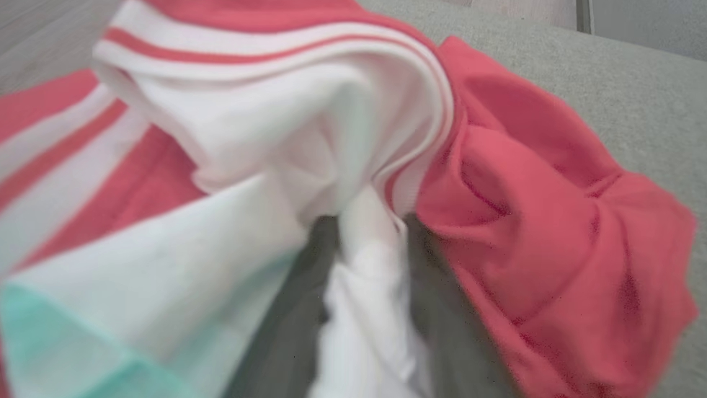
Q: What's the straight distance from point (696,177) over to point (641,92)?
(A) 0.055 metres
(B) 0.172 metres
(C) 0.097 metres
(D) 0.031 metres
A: A
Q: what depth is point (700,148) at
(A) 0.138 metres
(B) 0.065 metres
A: A
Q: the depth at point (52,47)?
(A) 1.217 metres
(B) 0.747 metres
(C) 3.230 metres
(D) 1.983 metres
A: B
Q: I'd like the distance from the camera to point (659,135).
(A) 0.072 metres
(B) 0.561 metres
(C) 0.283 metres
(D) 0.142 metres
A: D
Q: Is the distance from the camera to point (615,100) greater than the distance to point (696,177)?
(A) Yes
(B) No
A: A
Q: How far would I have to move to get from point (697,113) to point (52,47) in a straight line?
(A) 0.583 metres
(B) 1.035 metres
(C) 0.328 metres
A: B
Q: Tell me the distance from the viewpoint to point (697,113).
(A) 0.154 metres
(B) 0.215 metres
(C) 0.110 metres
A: A
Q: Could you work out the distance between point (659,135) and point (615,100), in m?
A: 0.024 metres
